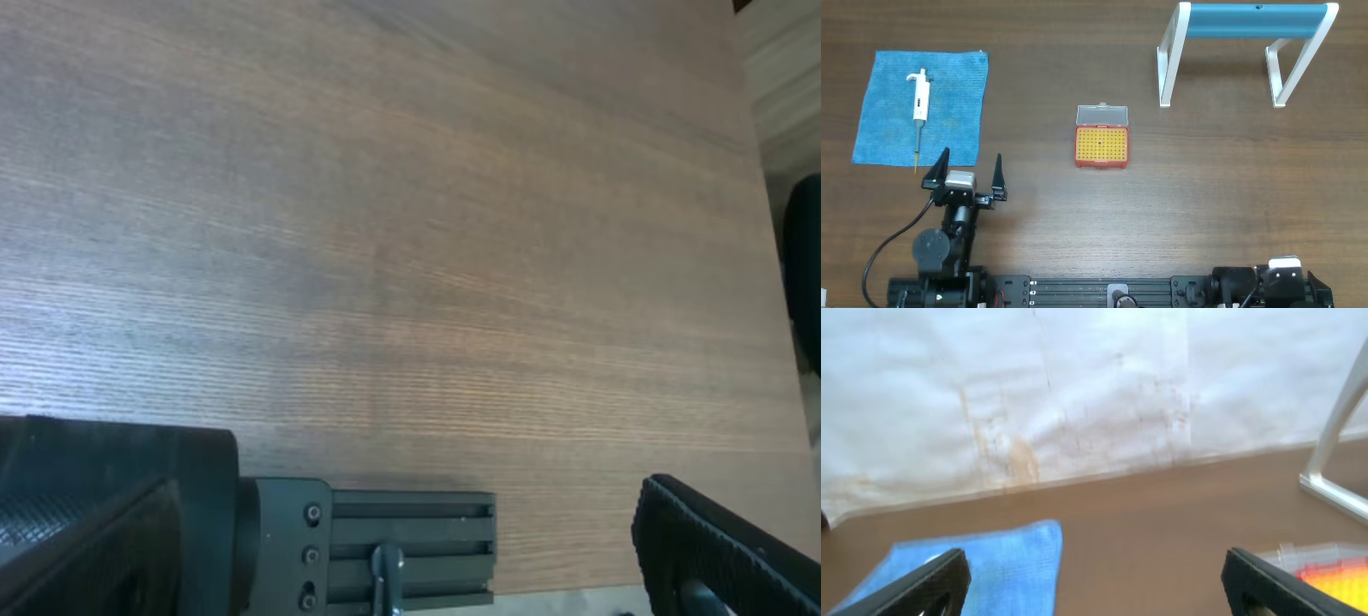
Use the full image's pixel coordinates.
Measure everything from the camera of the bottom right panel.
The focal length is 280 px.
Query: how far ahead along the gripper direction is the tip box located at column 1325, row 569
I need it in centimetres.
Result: Measured along the approach axis, the fingertips are short of the tip box located at column 1325, row 569 by 12.5 cm.
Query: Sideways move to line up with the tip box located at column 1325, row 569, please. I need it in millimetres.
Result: The arm's lateral step to align the jaws with the tip box located at column 1325, row 569 is 209 mm to the right.
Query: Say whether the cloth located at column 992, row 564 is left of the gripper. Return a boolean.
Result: True
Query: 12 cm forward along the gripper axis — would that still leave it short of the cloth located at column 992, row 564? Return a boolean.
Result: True
